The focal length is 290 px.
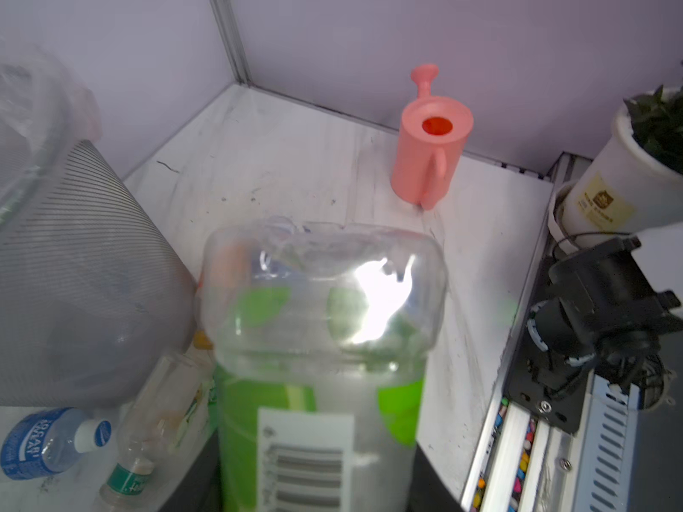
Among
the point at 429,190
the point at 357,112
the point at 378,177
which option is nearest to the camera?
the point at 429,190

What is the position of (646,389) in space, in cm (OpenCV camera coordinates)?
(33.4, 13.8, 35.9)

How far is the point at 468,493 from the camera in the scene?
0.314m

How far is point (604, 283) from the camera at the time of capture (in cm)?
28.0

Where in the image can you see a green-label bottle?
(322,310)

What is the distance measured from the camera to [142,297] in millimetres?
284

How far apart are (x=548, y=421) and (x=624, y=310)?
147mm

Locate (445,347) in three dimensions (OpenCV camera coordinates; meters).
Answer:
(0.128, 0.108, 0.381)

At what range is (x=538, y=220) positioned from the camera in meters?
0.471

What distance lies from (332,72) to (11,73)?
0.532 metres

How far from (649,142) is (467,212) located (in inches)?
7.73

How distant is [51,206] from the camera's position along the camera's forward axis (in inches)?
6.94

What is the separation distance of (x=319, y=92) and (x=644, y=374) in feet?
2.287

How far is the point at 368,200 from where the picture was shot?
19.69 inches

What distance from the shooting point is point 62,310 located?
0.204 m

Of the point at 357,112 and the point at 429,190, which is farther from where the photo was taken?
the point at 357,112

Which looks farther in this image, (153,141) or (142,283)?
(153,141)

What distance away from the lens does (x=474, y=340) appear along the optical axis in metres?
0.386
